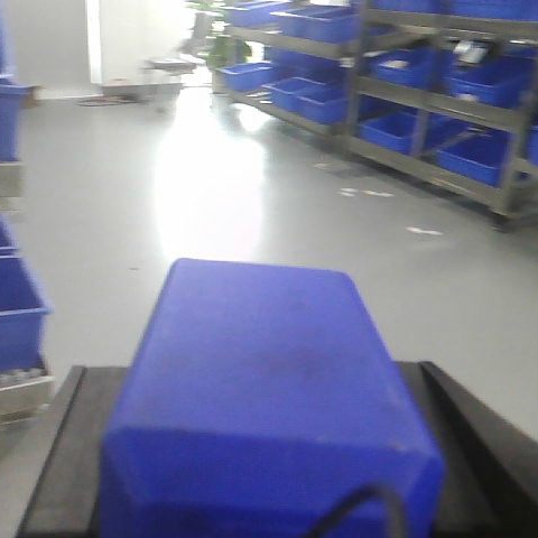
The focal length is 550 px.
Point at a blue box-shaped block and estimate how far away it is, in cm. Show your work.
Position in the image: (263, 404)
Edges: (118, 399), (411, 399)
Span in pixels = 411 - 118 = 293 px
True span ≈ 4.2 cm
Distance = focal length · true span / span in pixels = 550 · 4.2 / 293 = 7.9 cm
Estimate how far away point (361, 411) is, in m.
0.08
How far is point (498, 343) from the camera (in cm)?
192.9
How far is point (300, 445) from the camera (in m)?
0.07
